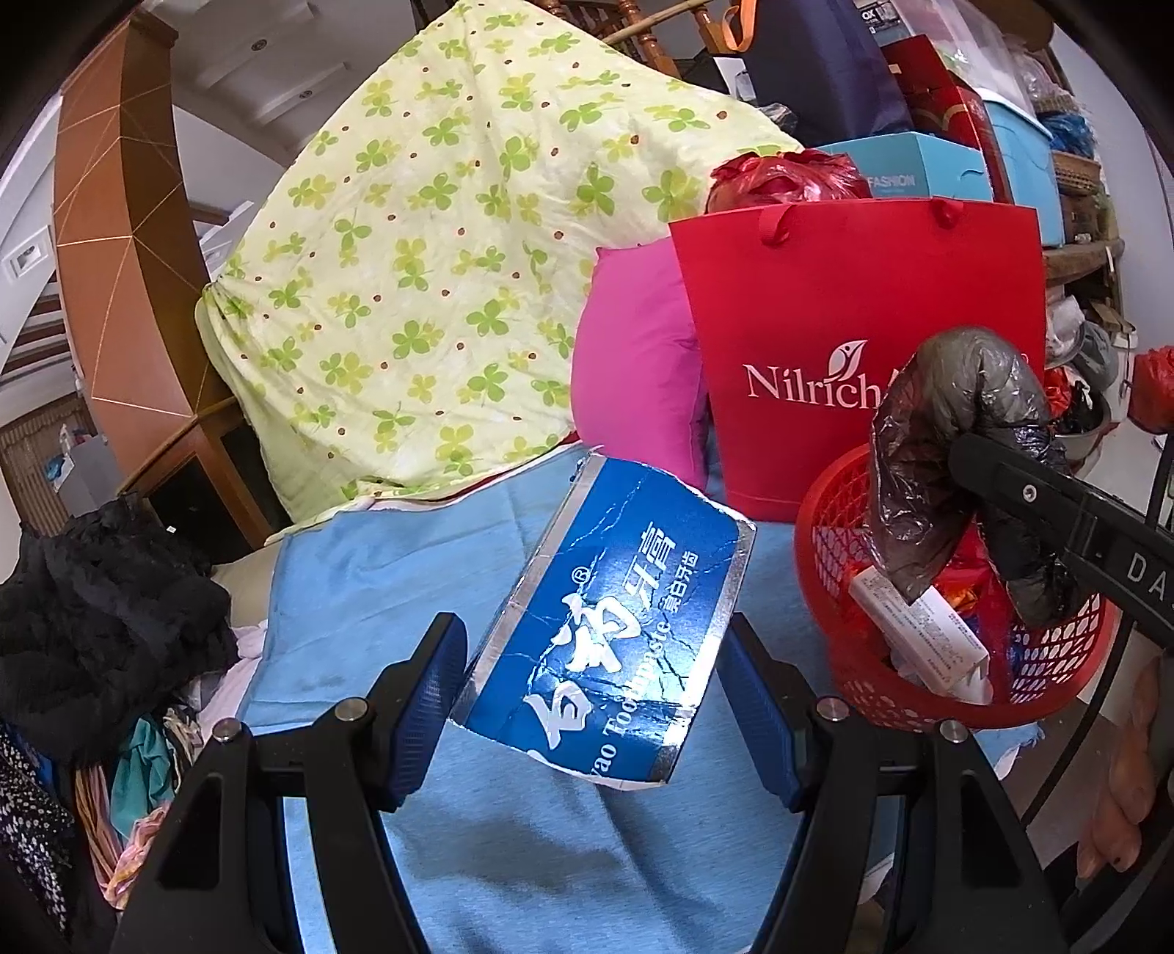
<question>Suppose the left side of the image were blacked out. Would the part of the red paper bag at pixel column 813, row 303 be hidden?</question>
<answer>no</answer>
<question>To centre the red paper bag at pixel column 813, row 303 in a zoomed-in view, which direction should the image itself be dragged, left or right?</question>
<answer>left</answer>
